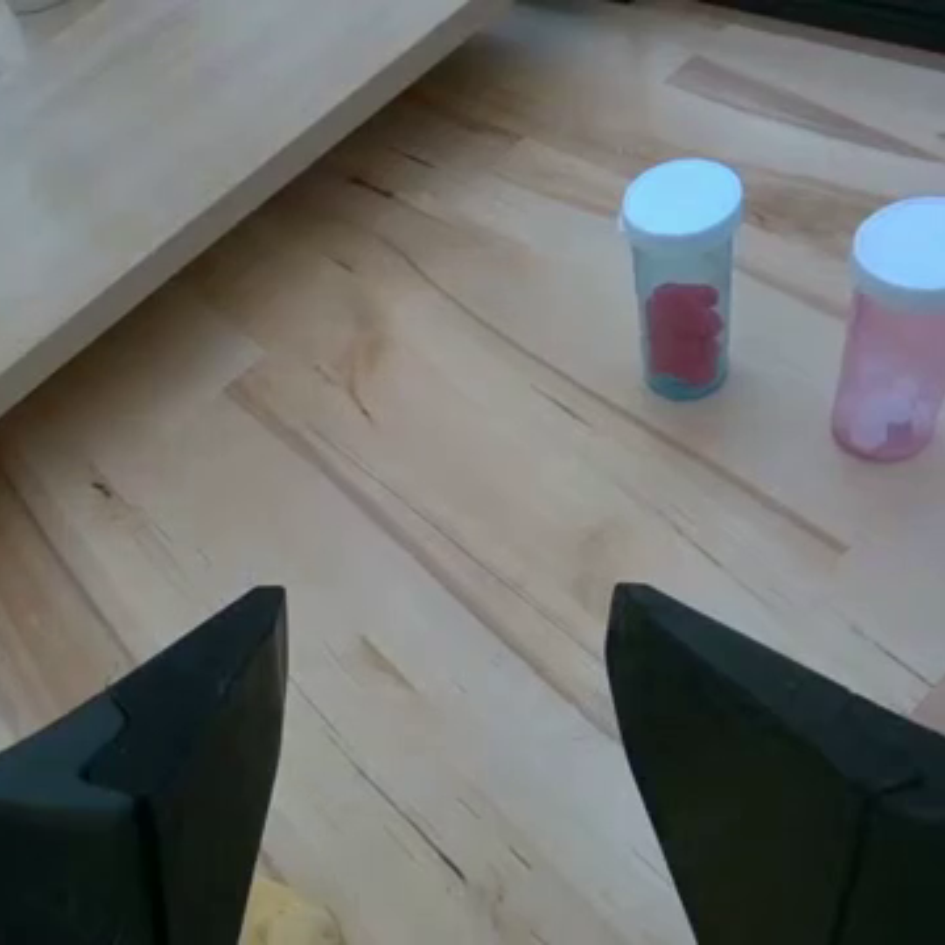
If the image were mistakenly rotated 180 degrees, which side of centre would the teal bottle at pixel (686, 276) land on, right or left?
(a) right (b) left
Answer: (b) left
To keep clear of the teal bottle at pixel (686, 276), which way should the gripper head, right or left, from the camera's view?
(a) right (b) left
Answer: (b) left
